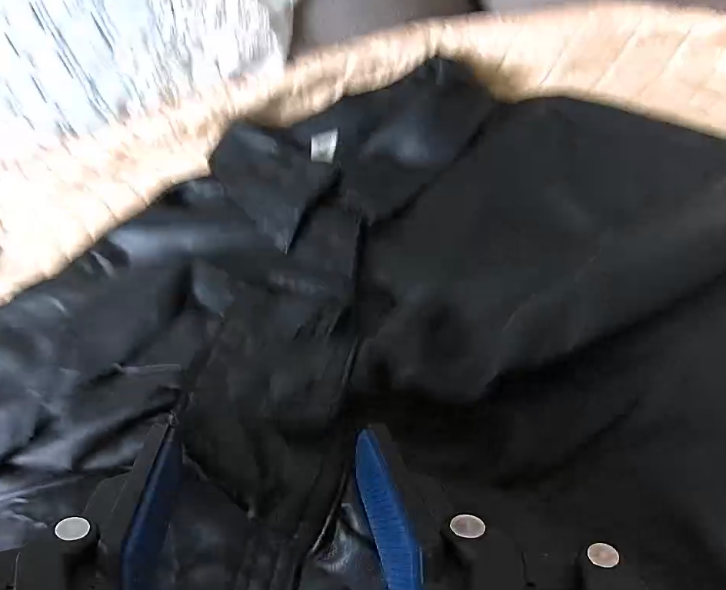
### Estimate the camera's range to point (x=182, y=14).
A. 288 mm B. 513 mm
A

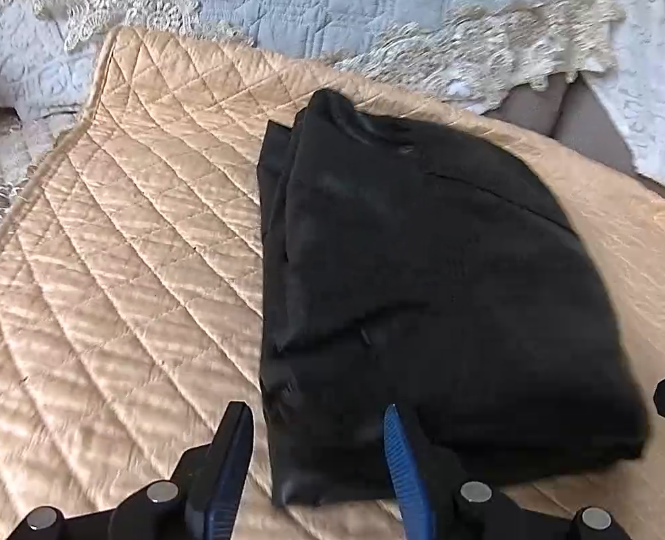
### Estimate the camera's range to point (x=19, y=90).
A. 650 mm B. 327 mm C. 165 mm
B

